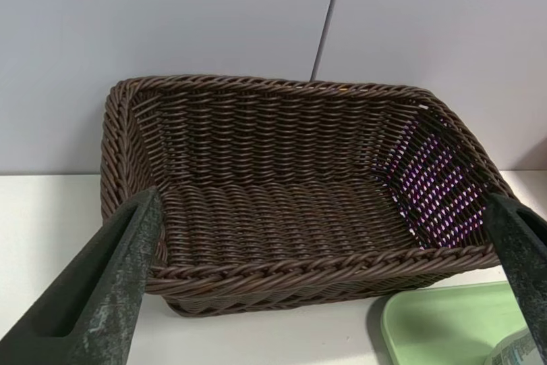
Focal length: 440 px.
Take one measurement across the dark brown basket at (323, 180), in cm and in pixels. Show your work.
Physical size ≈ 18.8 cm
Opposite edges: (306, 82), (306, 304)
Apparent size = 304 − 82 = 222 px
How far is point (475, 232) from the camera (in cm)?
35.4
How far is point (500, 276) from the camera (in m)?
0.417
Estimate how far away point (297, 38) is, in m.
0.352
